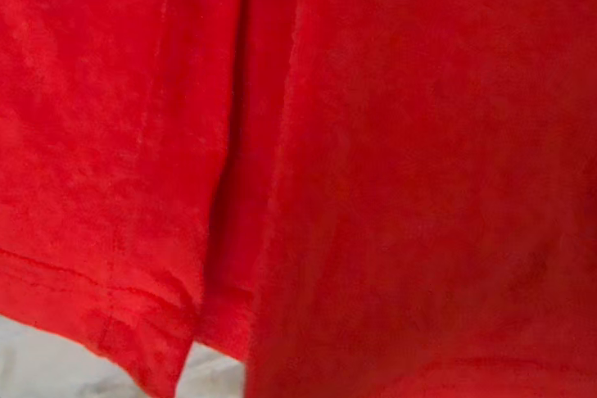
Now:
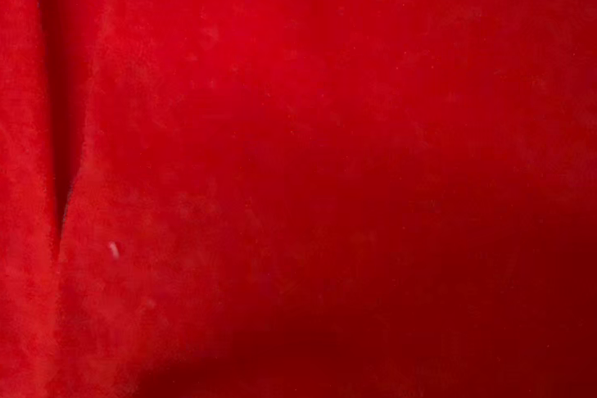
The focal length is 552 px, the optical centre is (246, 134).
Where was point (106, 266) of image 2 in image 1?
out of view
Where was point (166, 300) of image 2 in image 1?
out of view
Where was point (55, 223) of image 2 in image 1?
out of view
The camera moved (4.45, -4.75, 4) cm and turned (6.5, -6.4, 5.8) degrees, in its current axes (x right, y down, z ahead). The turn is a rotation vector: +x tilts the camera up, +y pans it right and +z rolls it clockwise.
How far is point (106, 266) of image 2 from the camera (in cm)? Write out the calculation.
Same point in image 1: out of view, so can't triangulate
Depth ≈ 9.5 cm
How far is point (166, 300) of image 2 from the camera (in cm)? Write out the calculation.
Same point in image 1: out of view, so can't triangulate
Depth ≈ 9.4 cm
